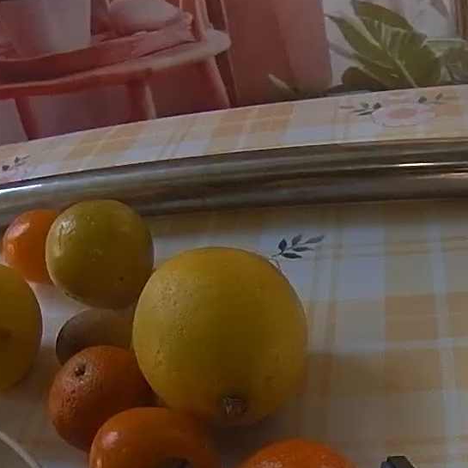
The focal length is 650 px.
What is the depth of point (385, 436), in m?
0.20
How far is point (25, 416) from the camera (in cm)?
23.3
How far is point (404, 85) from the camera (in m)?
0.66
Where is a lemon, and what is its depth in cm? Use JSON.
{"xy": [219, 334], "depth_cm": 18.4}
